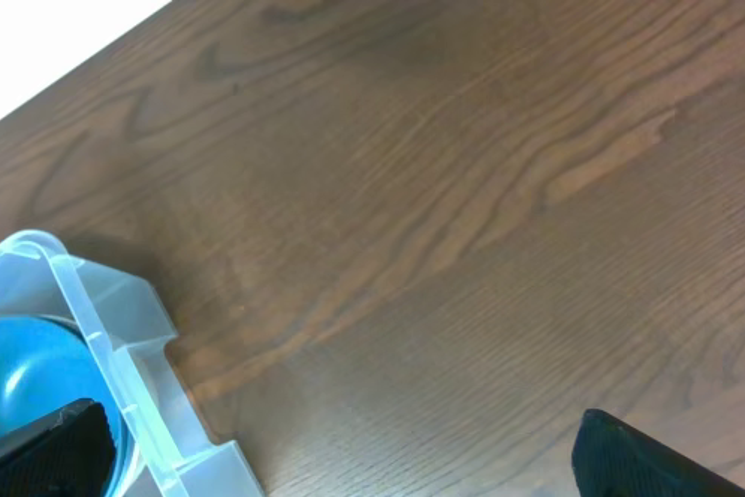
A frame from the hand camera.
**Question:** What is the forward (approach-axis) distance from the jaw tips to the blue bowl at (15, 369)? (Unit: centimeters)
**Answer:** 24.1 cm.

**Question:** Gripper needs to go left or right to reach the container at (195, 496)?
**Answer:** Left.

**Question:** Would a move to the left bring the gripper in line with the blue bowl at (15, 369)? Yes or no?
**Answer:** Yes.

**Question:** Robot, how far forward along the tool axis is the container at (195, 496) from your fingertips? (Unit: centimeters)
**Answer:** 14.5 cm.

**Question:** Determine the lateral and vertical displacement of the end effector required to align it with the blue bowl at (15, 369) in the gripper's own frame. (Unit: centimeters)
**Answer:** Left: 25.6 cm / down: 16.1 cm.

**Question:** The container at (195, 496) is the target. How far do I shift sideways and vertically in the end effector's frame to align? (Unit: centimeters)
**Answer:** Left: 8.9 cm / down: 18.6 cm.

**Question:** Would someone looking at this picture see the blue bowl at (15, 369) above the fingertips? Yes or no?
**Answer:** Yes.

